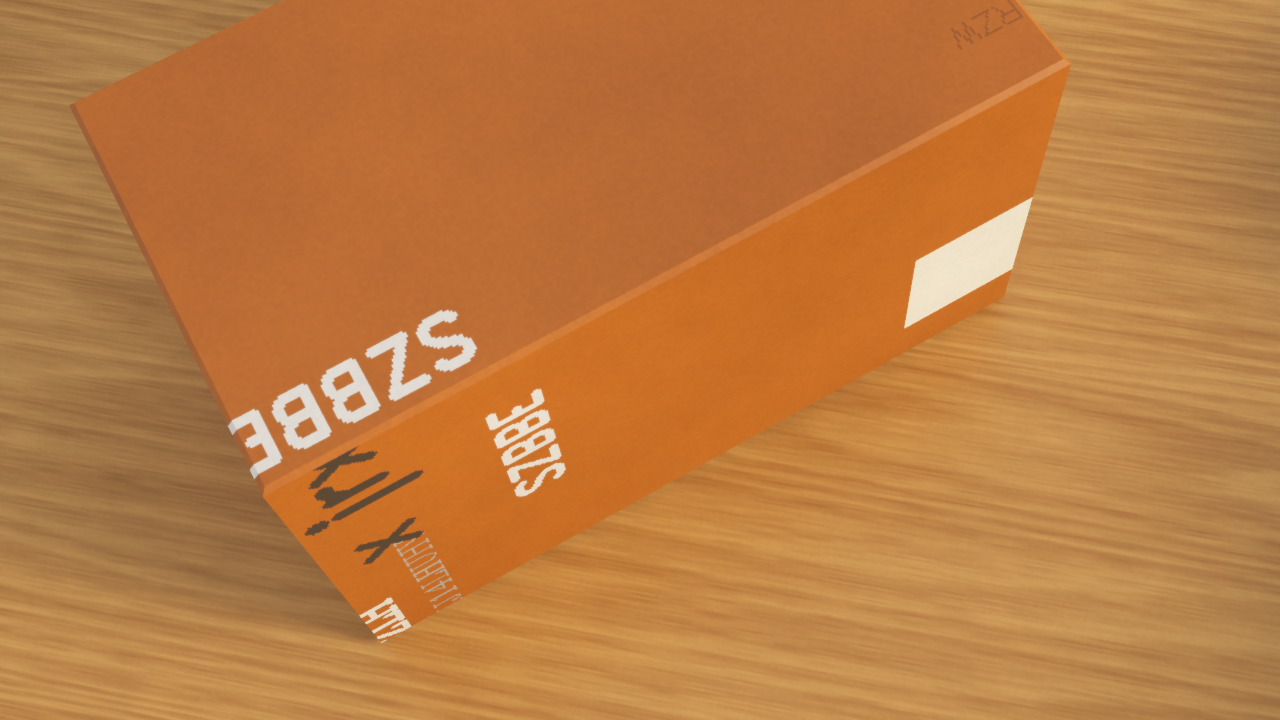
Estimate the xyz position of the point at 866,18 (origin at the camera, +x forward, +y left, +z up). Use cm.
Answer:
(23.0, -3.1, 4.6)

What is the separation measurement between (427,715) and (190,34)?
141mm

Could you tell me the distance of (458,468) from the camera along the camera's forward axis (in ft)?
0.760

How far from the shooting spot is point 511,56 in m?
0.231

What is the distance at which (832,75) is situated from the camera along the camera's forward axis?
0.227m

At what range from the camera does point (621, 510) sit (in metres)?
0.280

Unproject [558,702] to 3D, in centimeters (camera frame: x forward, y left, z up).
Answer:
(26.8, 1.3, -5.4)

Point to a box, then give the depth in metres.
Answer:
(559,244), 0.219 metres

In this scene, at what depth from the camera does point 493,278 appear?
0.714 feet

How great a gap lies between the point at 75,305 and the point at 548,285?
123 millimetres

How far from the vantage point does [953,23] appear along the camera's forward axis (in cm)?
22.9

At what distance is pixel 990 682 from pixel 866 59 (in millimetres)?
100

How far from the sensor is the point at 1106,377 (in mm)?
283

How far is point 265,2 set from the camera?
0.327m

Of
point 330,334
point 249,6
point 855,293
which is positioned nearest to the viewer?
point 330,334

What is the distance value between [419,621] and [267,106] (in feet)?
0.291

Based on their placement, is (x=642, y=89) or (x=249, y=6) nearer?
(x=642, y=89)

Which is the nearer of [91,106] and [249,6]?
[91,106]
